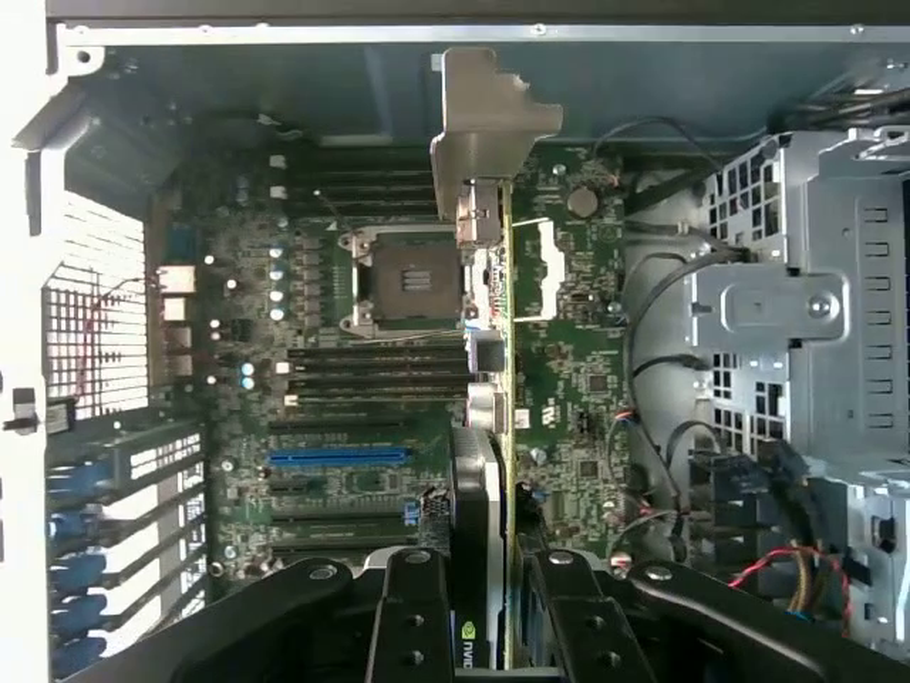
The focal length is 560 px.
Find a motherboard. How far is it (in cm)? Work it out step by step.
Position in the image: (327, 363)
Opposite edges: (174, 374), (620, 338)
Apparent span = √((620 - 174)² + (374 - 338)²) = 447 px
Real span ≈ 29.6 cm
Depth = focal length × real span / apparent span = 560 × 29.6 / 447 = 37.1 cm
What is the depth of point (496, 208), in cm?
13.9
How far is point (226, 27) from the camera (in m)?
0.229
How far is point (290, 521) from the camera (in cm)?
37.2
